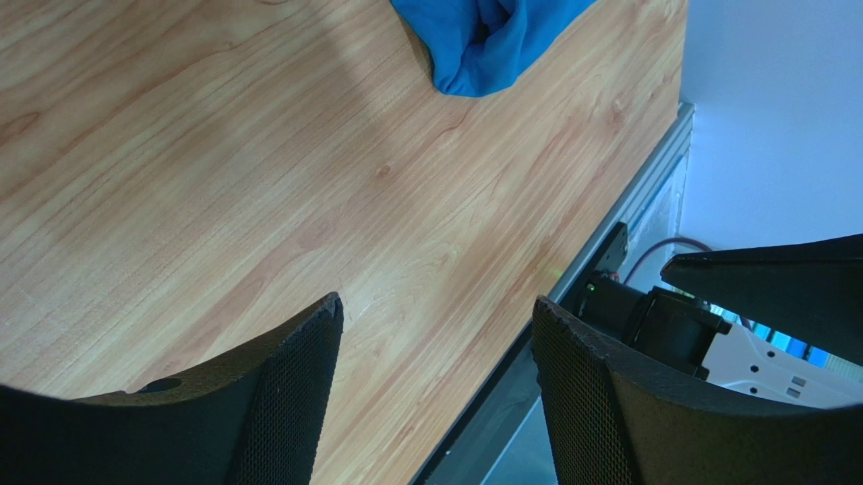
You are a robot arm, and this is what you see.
- Give the lateral move that would center the gripper on the blue cloth at column 487, row 38.
- 2.5 centimeters right
- Would the hand remain short of the blue cloth at column 487, row 38 following a 7 centimeters forward move along its axis?
- yes
